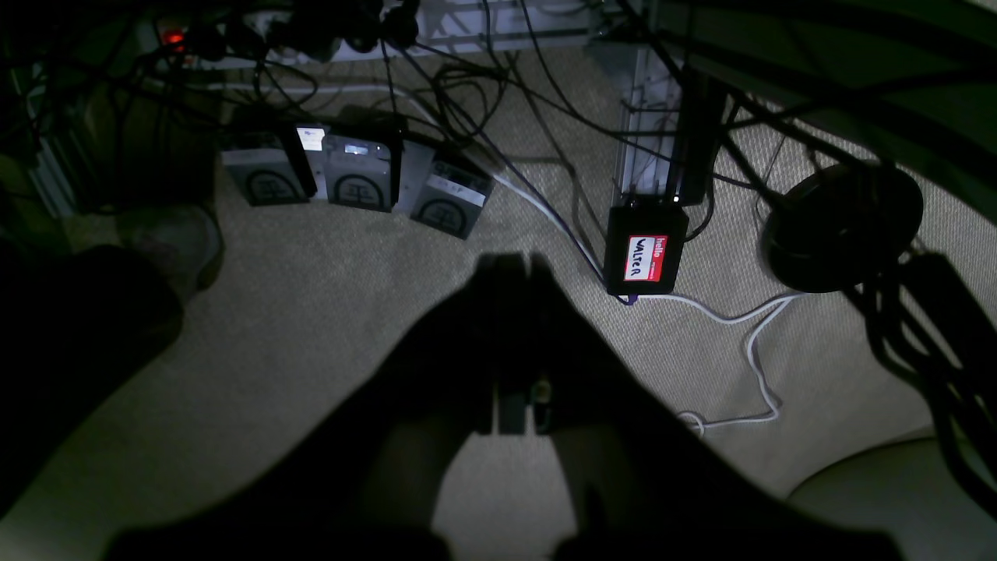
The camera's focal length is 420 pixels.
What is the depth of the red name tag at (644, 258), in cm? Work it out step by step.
Real span ≈ 6.7 cm
Opposite edges: (642, 281), (648, 235)
Apparent span = √((648 − 642)² + (281 − 235)²) = 46 px
Distance from the camera = focal length × real span / apparent span = 420 × 6.7 / 46 = 61.2 cm
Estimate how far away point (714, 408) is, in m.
0.908
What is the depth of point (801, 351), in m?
0.807
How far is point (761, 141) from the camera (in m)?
0.589
